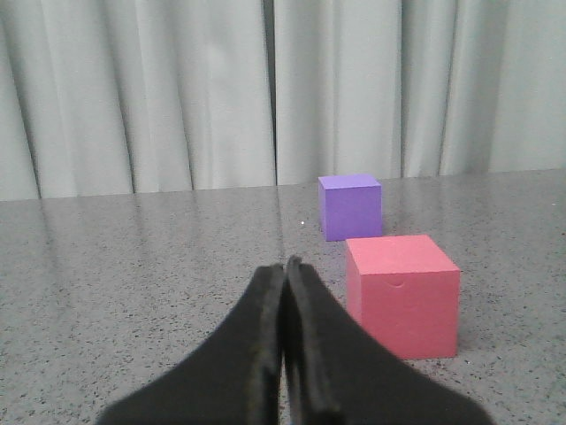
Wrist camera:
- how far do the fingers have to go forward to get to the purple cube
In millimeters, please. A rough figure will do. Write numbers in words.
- three hundred thirty-five millimetres
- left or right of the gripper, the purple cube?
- right
